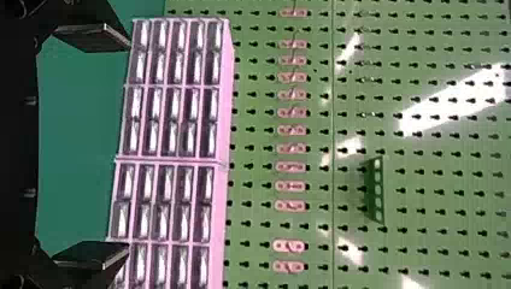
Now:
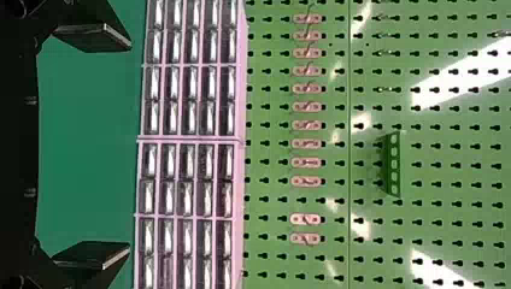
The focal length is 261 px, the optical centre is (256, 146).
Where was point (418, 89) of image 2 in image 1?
[401, 115]
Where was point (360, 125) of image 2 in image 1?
[344, 150]
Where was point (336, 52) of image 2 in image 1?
[321, 78]
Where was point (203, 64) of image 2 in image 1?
[186, 85]
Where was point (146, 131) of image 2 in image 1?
[124, 151]
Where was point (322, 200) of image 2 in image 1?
[306, 226]
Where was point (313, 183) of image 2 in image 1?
[297, 208]
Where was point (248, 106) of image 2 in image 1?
[233, 129]
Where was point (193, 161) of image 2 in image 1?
[171, 184]
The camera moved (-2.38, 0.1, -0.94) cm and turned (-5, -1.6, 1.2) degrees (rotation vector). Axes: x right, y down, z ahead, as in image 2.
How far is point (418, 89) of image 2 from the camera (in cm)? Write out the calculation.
Match in image 1: (401, 115)
Lens distortion: small
Corrected for the turn = (401, 115) rotated by (5, 1.6, -1.2) degrees = (412, 88)
Parallax in x = 412 - 418 = -6 px, too small to triangulate
Depth by eye ≈ 69.1 cm
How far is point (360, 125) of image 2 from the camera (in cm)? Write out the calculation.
Match in image 1: (344, 150)
Lens distortion: small
Corrected for the turn = (344, 150) rotated by (5, 1.6, -1.2) degrees = (352, 125)
Parallax in x = 352 - 360 = -8 px, too small to triangulate
Depth by eye ≈ 69.7 cm
